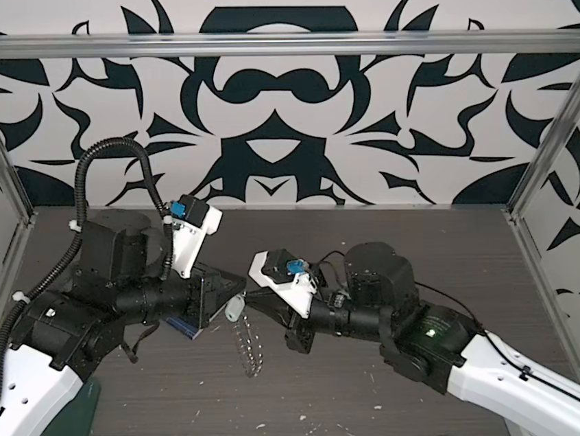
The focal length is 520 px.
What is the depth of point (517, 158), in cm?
117.1
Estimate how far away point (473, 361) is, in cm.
51.6
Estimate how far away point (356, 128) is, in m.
1.116
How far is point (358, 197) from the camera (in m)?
1.266
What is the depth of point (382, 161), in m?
1.176
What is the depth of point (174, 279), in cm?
59.2
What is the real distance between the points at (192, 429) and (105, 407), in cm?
16.2
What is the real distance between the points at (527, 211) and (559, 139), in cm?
20.3
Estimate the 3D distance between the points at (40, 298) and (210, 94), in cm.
67.8
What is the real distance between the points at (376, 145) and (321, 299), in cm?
63.8
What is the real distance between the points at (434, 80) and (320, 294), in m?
0.623
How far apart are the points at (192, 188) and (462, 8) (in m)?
0.659
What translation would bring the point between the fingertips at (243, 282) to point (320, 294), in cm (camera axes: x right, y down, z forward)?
9.3, 1.2, -5.4
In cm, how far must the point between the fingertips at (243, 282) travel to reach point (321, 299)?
11.2
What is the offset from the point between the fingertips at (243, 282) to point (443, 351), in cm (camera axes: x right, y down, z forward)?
20.5, 6.4, -15.4
